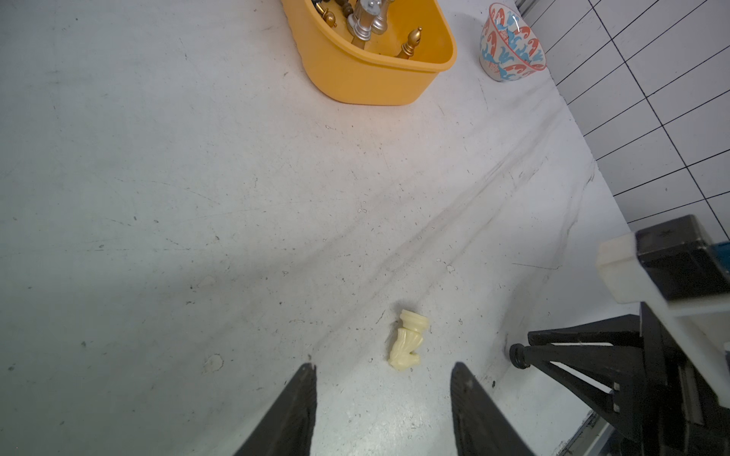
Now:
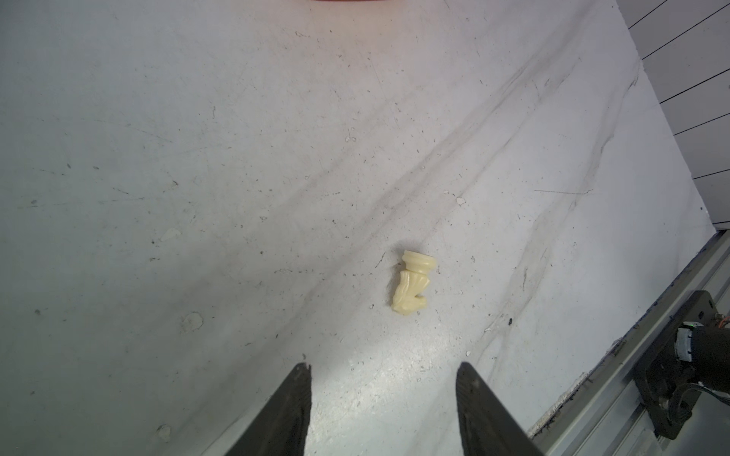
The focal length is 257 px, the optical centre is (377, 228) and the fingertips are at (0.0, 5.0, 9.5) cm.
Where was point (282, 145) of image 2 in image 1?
[307, 212]
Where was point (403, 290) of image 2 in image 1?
[399, 346]
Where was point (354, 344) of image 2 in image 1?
[353, 396]
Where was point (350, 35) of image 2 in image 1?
[367, 129]
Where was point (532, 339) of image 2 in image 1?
[513, 403]
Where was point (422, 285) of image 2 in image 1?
[416, 343]
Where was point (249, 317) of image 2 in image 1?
[263, 363]
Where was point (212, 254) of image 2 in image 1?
[239, 302]
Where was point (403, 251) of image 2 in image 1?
[401, 309]
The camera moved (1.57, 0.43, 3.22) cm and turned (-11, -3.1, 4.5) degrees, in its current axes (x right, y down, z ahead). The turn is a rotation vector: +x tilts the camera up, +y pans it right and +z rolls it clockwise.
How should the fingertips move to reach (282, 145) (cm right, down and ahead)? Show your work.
Match in image 1: (307, 212)
Lens distortion: small
With the camera's turn undone = (307, 212) rotated by (11, 3.1, -4.5) degrees = (317, 167)
Shift in x = 317 - 282 = 35 px
Pixels from centre = 317 - 377 = -60 px
Depth = (focal length * move right - pixels from centre * move ahead) / shift = (257 * 1.57 - (-60) * 3.22) / 35 = (403.49 - (-193.2)) / 35 = 596.69 / 35 = 17.0 cm
Right of the camera: about -6.3 cm
Down from the camera: about -5.2 cm
Offset = (right, down, depth) - fingertips = (-6.3, -5.2, 17.0) - (0.0, 5.0, 9.5) = (-6.3, -10.2, 7.5) cm
Between the fingers? no
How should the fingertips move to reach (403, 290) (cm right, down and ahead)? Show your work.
Match in image 1: (399, 346)
Lens distortion: small
With the camera's turn undone = (399, 346) rotated by (11, 3.1, -4.5) degrees = (418, 289)
Shift in x = 418 - 403 = 15 px
Pixels from centre = 418 - 377 = 41 px
Depth = (focal length * move right - pixels from centre * move ahead) / shift = (257 * 1.57 - 41 * 3.22) / 15 = (403.49 - 132.02) / 15 = 271.47 / 15 = 18.1 cm
Right of the camera: about 1.8 cm
Down from the camera: about 4.1 cm
Offset = (right, down, depth) - fingertips = (1.8, 4.1, 18.1) - (0.0, 5.0, 9.5) = (1.8, -0.9, 8.6) cm
Between the fingers? no
